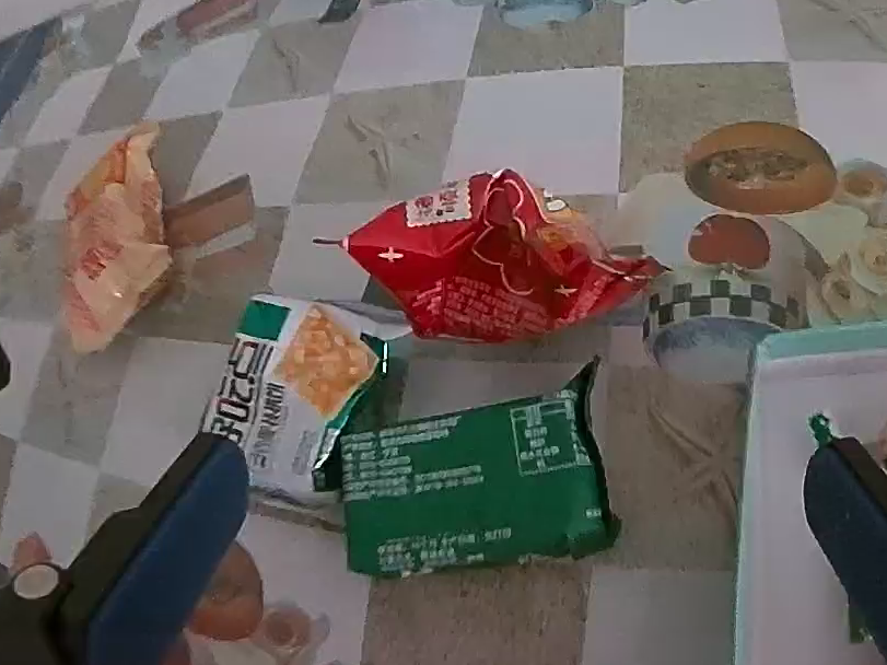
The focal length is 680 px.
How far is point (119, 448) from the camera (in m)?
0.231
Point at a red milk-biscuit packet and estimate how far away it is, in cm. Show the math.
Position in the image: (487, 257)
Endpoints: (470, 176), (533, 336)
Size in the image = √((533 - 470)² + (336 - 176)²) = 172 px
Physical size ≈ 4.4 cm
Distance from the camera = focal length × physical size / size in the image = 680 × 4.4 / 172 = 17.4 cm
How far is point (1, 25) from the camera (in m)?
0.472
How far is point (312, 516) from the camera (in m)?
0.201
